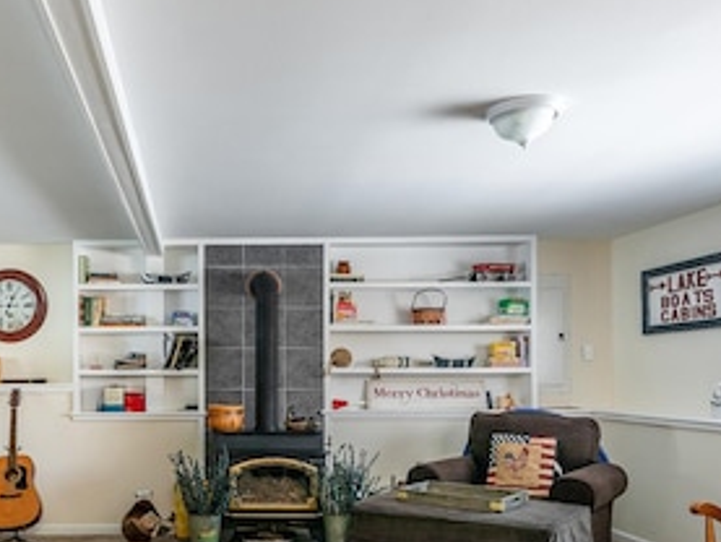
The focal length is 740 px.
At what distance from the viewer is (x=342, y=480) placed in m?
4.38

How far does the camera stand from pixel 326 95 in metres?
2.71

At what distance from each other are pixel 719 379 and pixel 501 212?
1582mm

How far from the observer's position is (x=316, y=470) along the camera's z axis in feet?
14.9

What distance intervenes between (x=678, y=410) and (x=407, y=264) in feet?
6.39

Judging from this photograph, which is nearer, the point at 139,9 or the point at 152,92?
the point at 139,9

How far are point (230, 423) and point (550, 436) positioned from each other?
196 cm

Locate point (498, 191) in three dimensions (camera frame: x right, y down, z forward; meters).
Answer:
(0.68, -0.39, 4.29)

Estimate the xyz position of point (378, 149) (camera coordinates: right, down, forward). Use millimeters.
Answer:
(45, -507, 3398)

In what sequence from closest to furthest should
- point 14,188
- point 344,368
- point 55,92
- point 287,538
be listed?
point 55,92
point 14,188
point 287,538
point 344,368

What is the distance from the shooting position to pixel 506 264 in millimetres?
5646

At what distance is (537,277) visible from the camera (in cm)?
573

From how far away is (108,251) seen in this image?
5.16m

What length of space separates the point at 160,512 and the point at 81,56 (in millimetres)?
3723

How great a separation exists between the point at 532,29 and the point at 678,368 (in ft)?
11.2

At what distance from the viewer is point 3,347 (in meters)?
4.87

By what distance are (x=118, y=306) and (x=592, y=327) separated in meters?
3.42

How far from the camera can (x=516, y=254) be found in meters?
5.70

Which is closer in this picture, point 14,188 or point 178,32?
point 178,32

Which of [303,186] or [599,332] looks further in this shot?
[599,332]

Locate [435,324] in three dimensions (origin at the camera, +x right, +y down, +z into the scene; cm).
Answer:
(48, 40, 536)

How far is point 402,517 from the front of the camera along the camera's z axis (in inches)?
142

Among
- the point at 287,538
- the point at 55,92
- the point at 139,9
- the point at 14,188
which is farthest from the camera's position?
the point at 287,538
